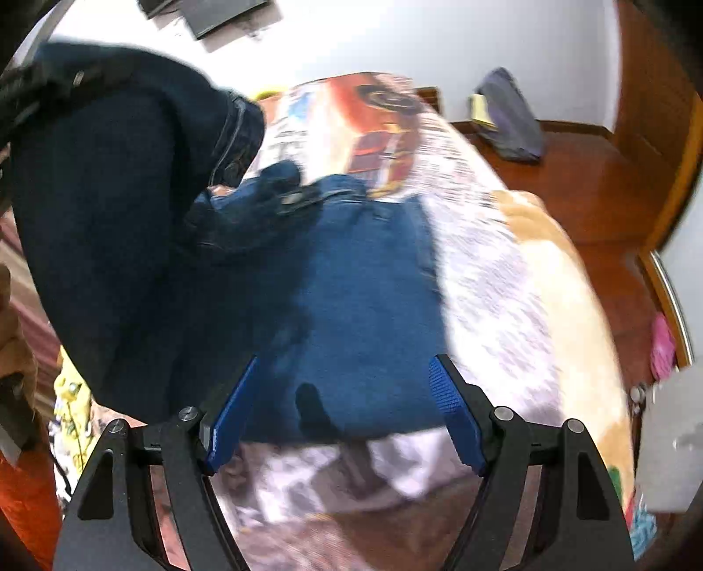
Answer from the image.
**Please tell me the depth of the busy printed bedspread at 497,281 as seen from the camera. Answer in cm.**
19.0 cm

**From where the camera sits, does the surface at 309,143 lie nearer than the surface at 317,489? Yes or no?**
No

**How far off is the surface at 218,451 from the surface at 490,162? Answer in cm.**
138.6 cm

**Give the 3D distance separating the surface at 358,489 and the busy printed bedspread at 497,281. Answer in cm.**
18.3 cm

**Work out how far the surface at 490,162 is from the camera's viewpoint. Answer in cm.**
103.8 cm

**Checking: how far is the surface at 210,401 from my camera right now? Answer in cm.**
7.7 cm

